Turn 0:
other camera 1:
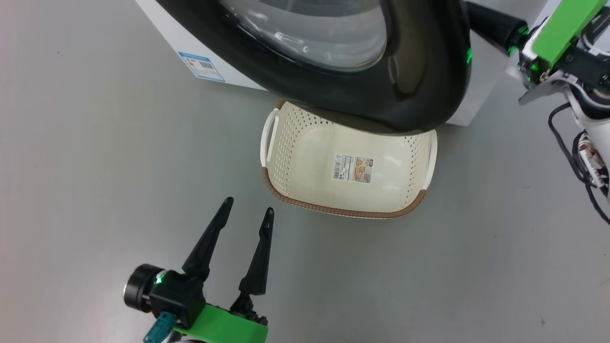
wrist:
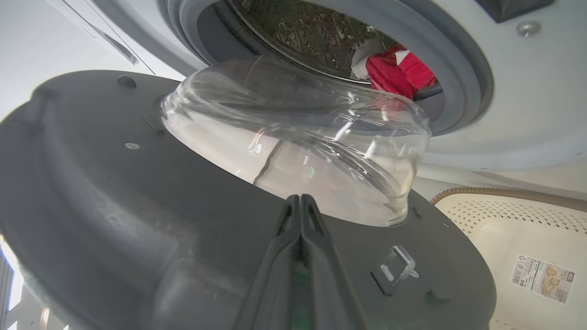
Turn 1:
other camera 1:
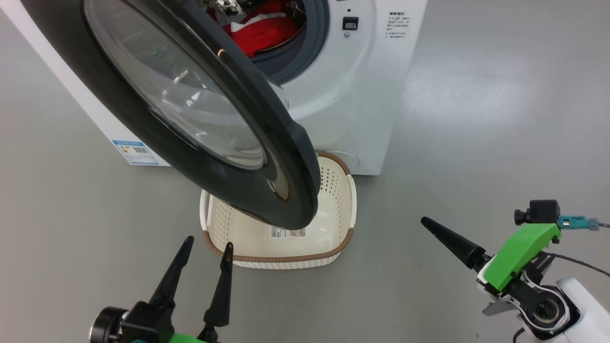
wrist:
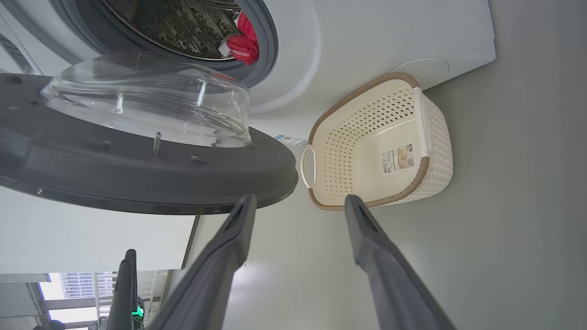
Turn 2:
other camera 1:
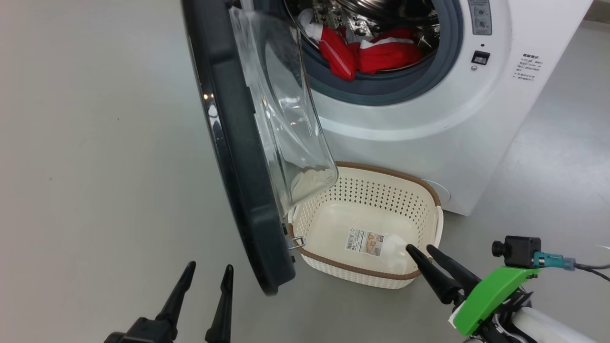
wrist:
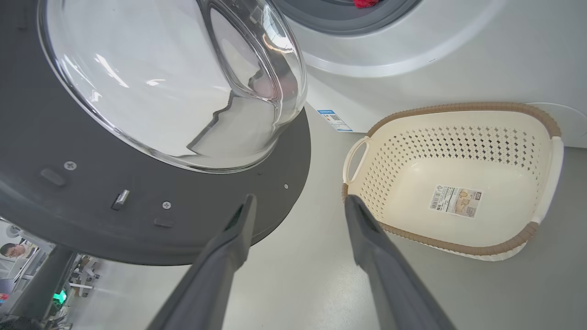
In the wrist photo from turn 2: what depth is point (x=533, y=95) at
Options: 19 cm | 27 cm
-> 27 cm
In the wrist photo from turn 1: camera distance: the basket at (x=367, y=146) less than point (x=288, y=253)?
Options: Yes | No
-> Yes
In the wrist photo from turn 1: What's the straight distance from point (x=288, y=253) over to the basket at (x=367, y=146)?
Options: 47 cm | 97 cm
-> 47 cm
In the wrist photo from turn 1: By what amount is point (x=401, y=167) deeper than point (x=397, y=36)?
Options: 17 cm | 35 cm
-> 17 cm
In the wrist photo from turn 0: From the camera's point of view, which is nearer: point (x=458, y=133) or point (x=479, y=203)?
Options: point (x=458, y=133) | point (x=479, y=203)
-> point (x=458, y=133)
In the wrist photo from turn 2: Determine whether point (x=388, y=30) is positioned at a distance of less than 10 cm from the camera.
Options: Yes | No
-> No
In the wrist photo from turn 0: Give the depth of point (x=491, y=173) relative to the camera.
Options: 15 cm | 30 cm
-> 30 cm
